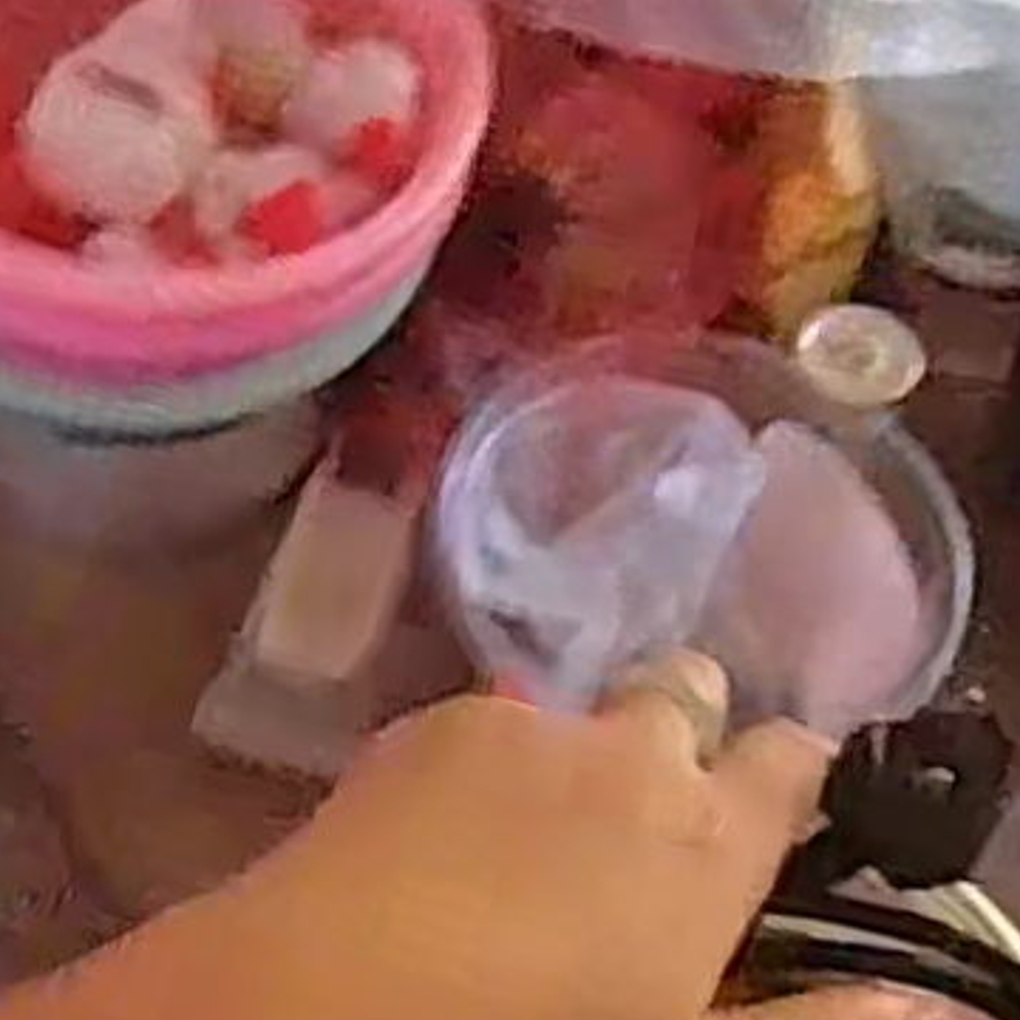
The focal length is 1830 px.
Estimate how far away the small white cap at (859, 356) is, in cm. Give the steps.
Edge pixels: (791, 356), (927, 356)
Real size ≈ 5.8 cm
Size in the image = 927 − 791 = 136 px
Distance = focal length × real size ÷ size in the image = 1830 × 5.8 ÷ 136 = 78.0 cm
